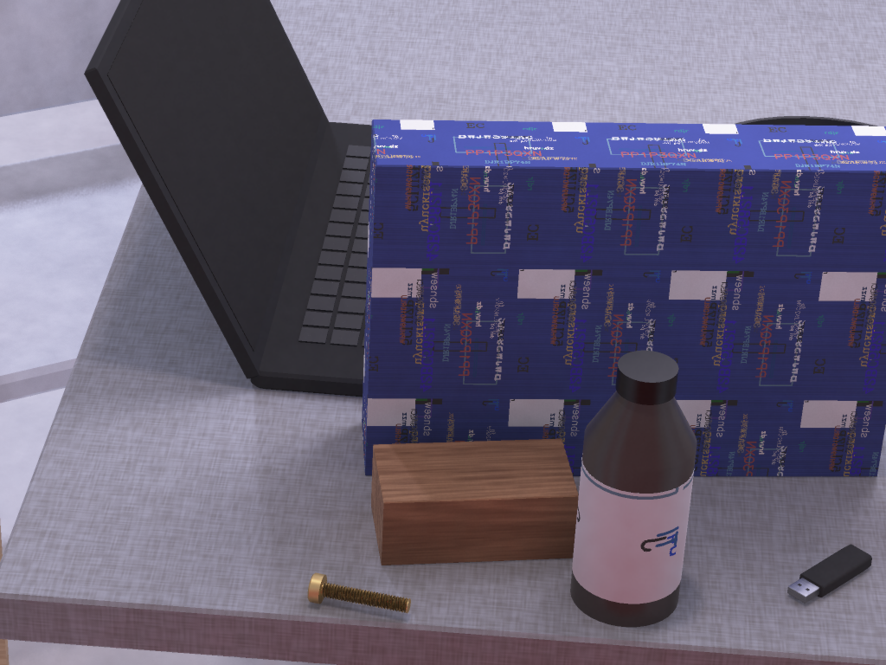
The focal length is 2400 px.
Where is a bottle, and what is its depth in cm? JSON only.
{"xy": [634, 498], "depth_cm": 118.5}
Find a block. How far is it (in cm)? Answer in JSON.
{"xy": [473, 501], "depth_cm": 124.7}
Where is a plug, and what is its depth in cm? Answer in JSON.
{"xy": [830, 573], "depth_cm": 126.0}
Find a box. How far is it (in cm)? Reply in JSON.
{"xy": [624, 266], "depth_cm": 127.2}
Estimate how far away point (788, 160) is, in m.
1.259
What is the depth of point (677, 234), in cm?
126.4
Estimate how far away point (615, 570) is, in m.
1.209
